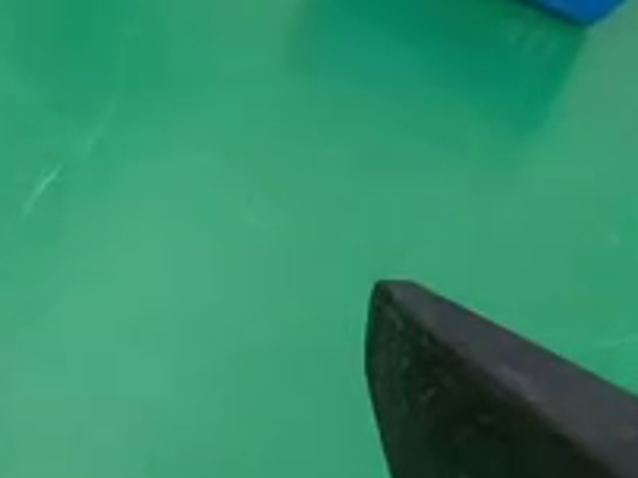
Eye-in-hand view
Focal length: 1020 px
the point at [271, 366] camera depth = 28.1cm.
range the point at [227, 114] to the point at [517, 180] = 9.6cm.
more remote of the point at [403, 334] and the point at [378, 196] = The point at [378, 196].
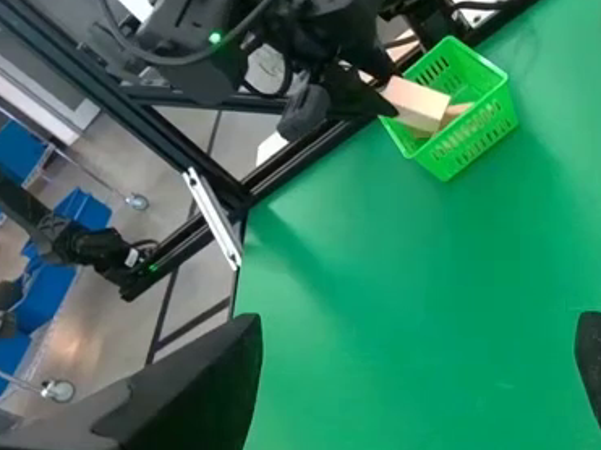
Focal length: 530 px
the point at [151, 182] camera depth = 362.7cm.
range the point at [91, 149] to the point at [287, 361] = 410.7cm.
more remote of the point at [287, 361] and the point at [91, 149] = The point at [91, 149].
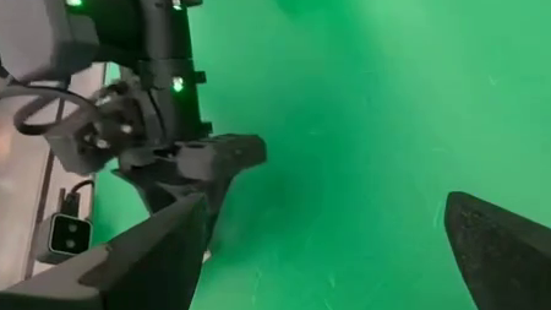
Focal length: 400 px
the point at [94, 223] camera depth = 44.9cm.
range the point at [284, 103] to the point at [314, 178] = 8.6cm.
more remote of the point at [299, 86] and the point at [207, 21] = The point at [207, 21].
